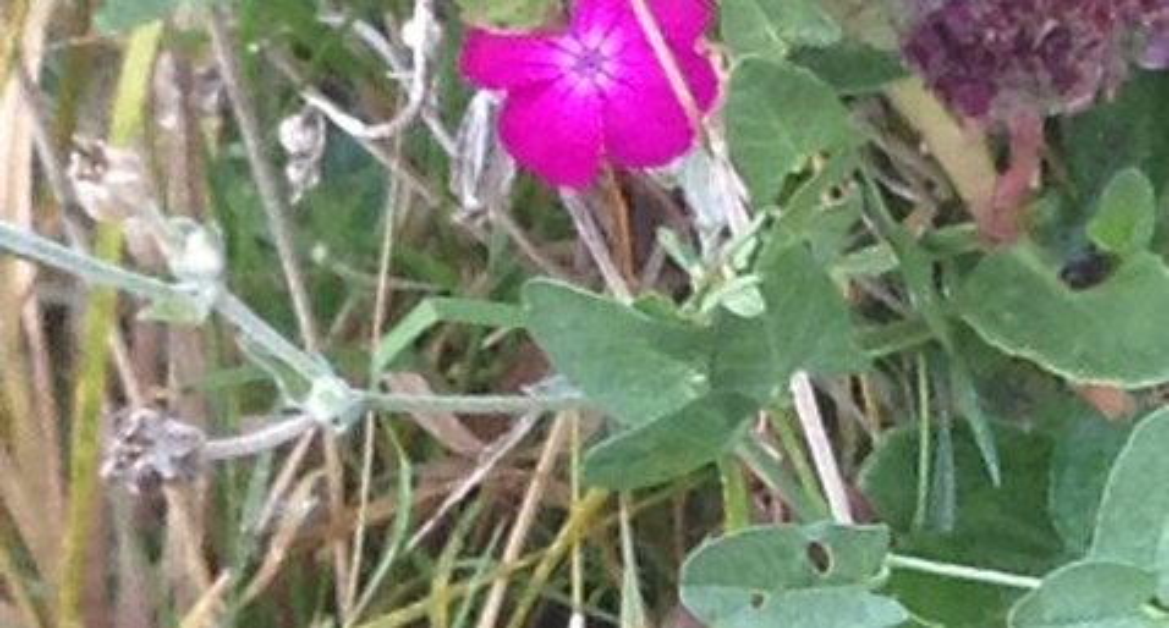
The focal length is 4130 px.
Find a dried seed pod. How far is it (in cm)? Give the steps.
Location: (480, 157)
Edge pixels: (478, 211), (483, 91)
Span in pixels = sqrt((483 - 478)^2 + (211 - 91)^2) = 120 px
Real span: about 1.5 cm
Depth = focal length * real span / span in pixels = 4130 * 1.5 / 120 = 51.6 cm
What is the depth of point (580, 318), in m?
0.466
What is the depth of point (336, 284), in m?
0.578
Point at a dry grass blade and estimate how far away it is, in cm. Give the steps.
Location: (478, 475)
Edge pixels: (407, 548), (534, 416)
Span in pixels = sqrt((534 - 407)^2 + (548 - 416)^2) = 183 px
Real span: about 2.5 cm
Depth = focal length * real span / span in pixels = 4130 * 2.5 / 183 = 56.4 cm
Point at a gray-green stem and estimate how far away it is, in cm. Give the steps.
Location: (962, 573)
Edge pixels: (888, 560), (1040, 582)
Span in pixels = sqrt((1040 - 888)^2 + (582 - 560)^2) = 154 px
Real span: about 1.8 cm
Depth = focal length * real span / span in pixels = 4130 * 1.8 / 154 = 48.3 cm
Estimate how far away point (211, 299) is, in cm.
47.8
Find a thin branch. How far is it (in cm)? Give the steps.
Location: (262, 177)
Edge pixels: (213, 8), (316, 350)
Span in pixels = sqrt((316 - 213)^2 + (350 - 8)^2) = 357 px
Real span: about 4.6 cm
Depth = focal length * real span / span in pixels = 4130 * 4.6 / 357 = 53.2 cm
